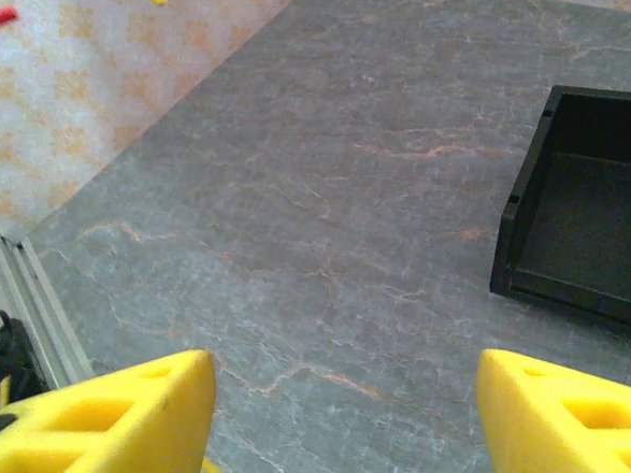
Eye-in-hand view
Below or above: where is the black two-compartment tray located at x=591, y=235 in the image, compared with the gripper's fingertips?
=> In the image, the black two-compartment tray located at x=591, y=235 is above the gripper's fingertips.
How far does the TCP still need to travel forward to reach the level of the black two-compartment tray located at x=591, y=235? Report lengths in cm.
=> 24.3 cm ahead.
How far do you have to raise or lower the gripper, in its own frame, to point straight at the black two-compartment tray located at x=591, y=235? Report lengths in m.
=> Go 0.102 m down.
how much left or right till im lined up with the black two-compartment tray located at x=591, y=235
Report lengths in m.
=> Probably 0.211 m to the right.
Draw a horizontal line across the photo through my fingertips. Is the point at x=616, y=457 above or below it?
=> The point at x=616, y=457 appears below the fingertips in the photo.
